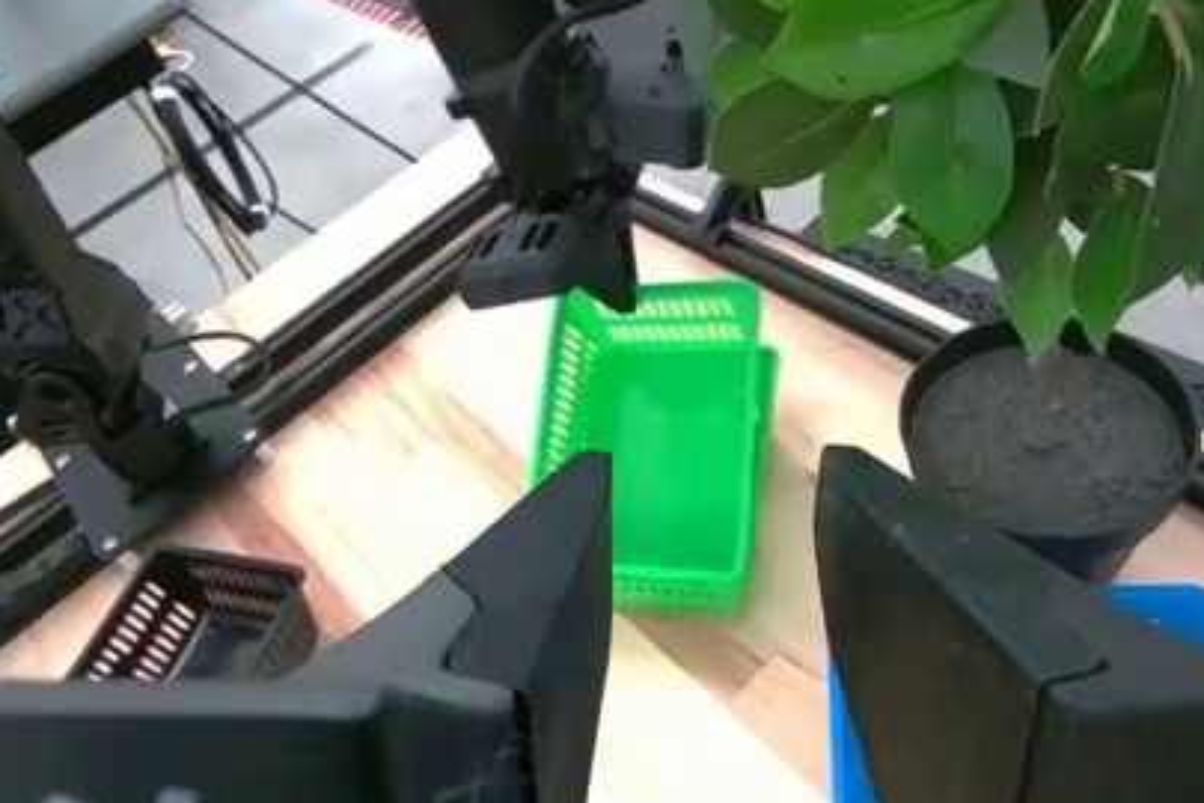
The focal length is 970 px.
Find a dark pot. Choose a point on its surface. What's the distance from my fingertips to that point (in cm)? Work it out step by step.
Where the fingertips would meet: at (718, 489), depth ~ 10.9 cm
Dark pot: at (1050, 441), depth ~ 43.2 cm
Ahead = object depth - fingertip depth = 43.2 - 10.9 = 32.3 cm
Right of the fingertips ~ 18.1 cm
Down from the fingertips ~ 3.4 cm
Distance = sqrt(ahead**2 + right**2 + down**2) = sqrt(32.3**2 + 18.1**2 + 3.4**2) = 37.2 cm
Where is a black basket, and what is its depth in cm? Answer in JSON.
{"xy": [212, 620], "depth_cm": 58.7}
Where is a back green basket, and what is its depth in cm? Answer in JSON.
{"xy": [661, 370], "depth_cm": 63.5}
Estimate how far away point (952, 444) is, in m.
0.44
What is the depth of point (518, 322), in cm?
71.8
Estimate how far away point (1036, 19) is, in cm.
18.1
